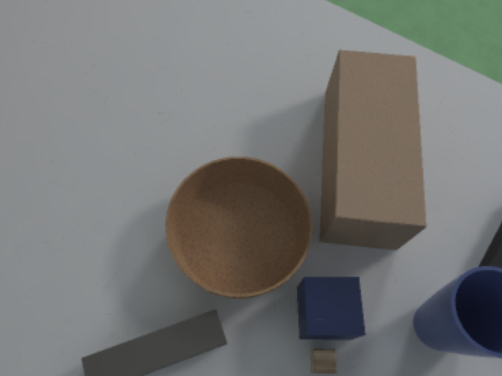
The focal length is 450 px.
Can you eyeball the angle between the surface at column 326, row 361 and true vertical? about 90 deg
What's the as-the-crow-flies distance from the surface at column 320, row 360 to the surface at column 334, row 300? about 48mm
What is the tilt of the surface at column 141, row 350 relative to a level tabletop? about 0 deg
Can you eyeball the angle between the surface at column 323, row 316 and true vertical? about 90 deg
